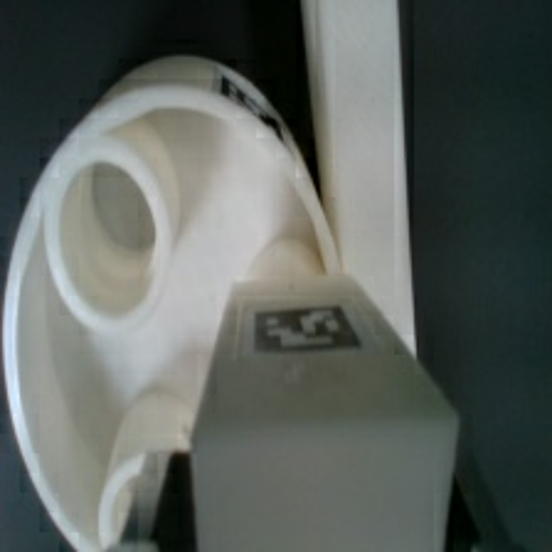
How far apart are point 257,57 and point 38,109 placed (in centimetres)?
7.1

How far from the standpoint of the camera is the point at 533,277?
0.520 feet

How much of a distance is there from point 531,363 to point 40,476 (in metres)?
0.188

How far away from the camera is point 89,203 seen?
12.3 centimetres

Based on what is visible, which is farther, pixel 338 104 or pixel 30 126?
pixel 30 126

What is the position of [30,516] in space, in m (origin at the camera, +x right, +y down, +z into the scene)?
(-0.101, 0.056, 0.158)

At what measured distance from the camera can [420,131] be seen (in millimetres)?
140

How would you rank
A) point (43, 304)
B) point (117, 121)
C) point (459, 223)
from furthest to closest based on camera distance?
1. point (459, 223)
2. point (43, 304)
3. point (117, 121)

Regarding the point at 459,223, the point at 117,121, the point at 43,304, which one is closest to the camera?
the point at 117,121

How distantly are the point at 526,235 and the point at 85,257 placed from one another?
0.526 ft

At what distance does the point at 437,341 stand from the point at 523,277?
37 mm

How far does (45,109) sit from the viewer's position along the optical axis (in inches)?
4.92

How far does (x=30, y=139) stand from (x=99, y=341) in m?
0.043

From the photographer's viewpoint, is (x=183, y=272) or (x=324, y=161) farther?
(x=183, y=272)

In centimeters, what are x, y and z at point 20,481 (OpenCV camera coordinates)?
(-10.3, 4.7, 15.5)

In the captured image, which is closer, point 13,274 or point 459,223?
point 13,274

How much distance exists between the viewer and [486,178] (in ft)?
0.481

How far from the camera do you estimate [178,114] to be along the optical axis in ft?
0.403

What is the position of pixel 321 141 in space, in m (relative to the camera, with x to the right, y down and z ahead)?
(0.012, -0.021, 0.113)

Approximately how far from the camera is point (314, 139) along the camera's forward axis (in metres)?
0.135

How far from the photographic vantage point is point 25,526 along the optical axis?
0.523 feet

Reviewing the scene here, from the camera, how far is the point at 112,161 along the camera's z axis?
0.343 feet

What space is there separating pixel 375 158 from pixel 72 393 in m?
0.108
